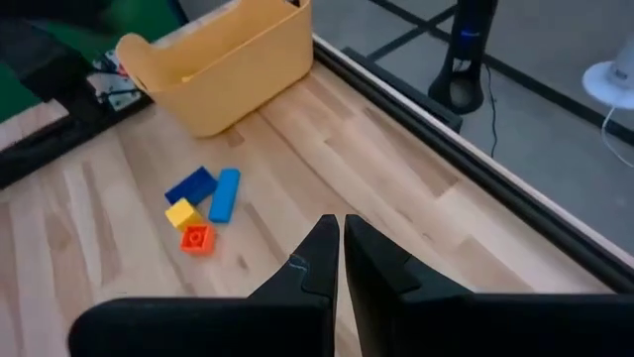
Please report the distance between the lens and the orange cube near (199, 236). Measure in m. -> 0.385 metres.
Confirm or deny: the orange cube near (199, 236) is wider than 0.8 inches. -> Yes.
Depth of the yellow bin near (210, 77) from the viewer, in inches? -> 16.2 inches.
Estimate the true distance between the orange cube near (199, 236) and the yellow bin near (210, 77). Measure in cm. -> 20.0 centimetres.
